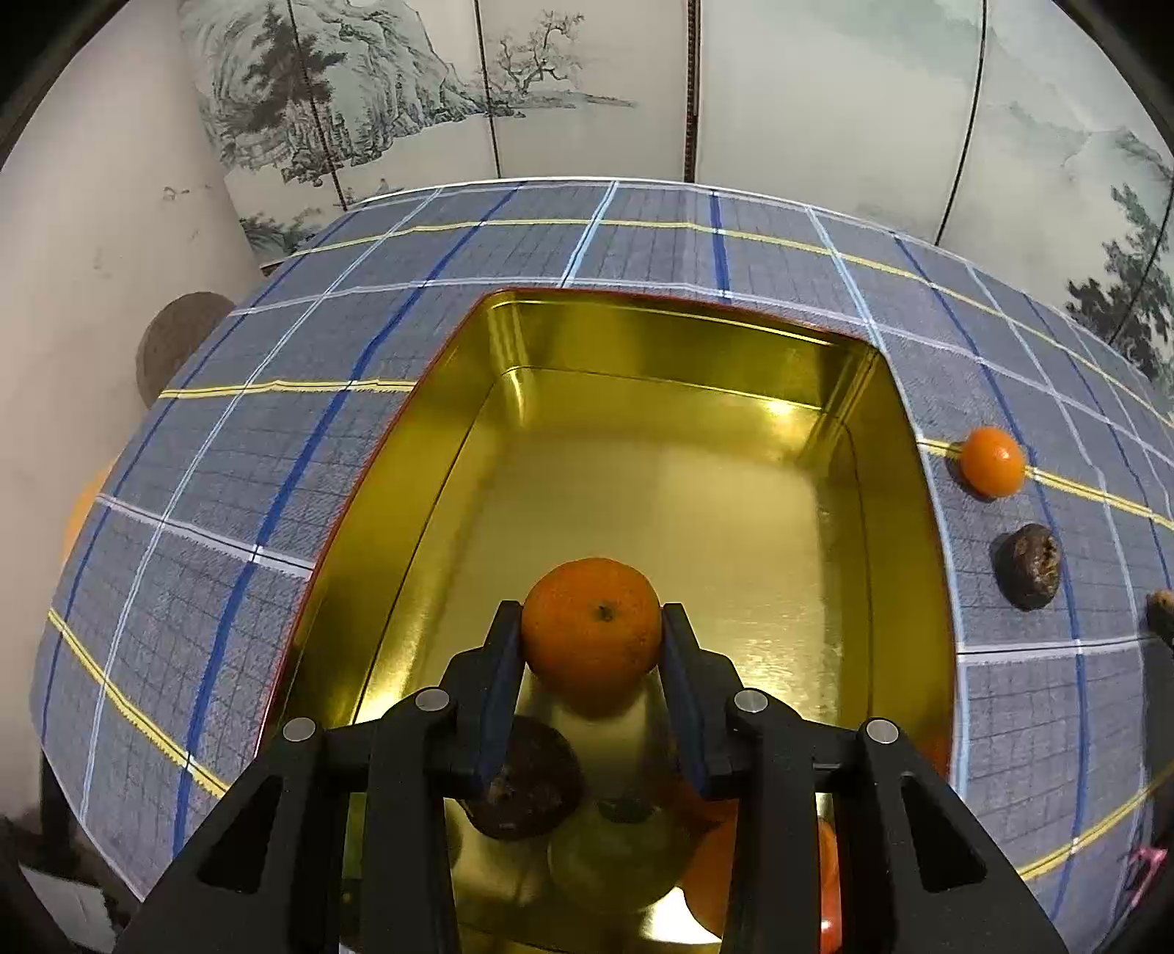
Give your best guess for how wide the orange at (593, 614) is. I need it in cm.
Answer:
Close to 3.6 centimeters.
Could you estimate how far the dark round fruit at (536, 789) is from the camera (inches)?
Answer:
Close to 3.9 inches.
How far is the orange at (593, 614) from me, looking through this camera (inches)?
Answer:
I'd estimate 4.1 inches.
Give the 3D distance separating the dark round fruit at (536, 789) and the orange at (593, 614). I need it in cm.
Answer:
Straight line: 5.1 centimeters.
